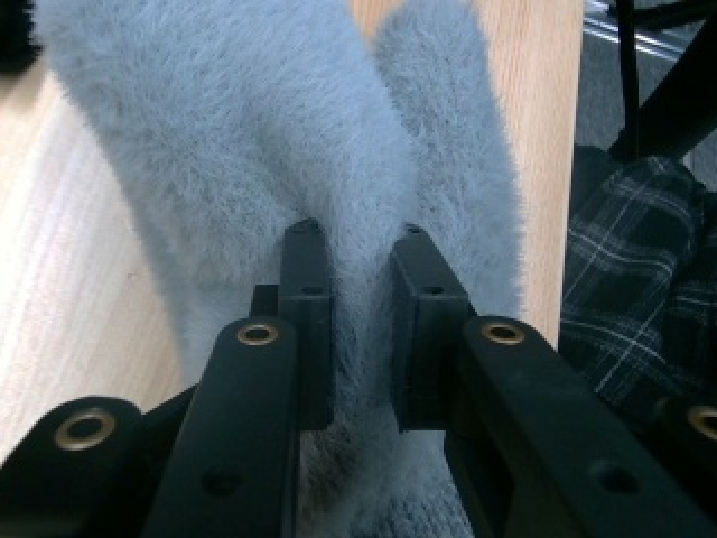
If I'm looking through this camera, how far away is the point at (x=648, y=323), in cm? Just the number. 27.9
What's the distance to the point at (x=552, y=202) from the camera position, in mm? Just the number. 213
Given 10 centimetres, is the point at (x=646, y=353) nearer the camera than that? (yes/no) no
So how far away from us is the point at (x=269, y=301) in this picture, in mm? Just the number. 94
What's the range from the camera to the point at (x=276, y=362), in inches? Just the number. 2.7
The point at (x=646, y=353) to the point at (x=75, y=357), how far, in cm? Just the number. 27.2
